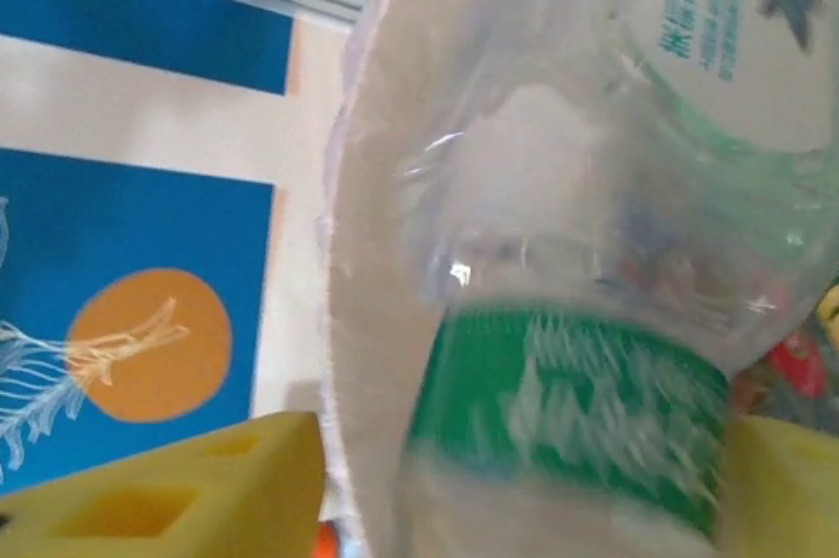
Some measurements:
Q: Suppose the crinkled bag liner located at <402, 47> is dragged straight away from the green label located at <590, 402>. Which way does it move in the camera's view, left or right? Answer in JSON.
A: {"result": "left"}
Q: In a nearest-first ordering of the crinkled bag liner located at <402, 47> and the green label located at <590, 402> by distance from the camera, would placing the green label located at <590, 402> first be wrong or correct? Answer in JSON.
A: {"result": "correct"}
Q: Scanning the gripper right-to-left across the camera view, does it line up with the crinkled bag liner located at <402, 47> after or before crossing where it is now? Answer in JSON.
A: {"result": "after"}
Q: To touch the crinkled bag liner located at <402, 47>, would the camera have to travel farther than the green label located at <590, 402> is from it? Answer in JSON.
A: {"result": "yes"}
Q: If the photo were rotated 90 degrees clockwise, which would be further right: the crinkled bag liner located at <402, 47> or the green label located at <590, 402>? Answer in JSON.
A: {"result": "the crinkled bag liner"}
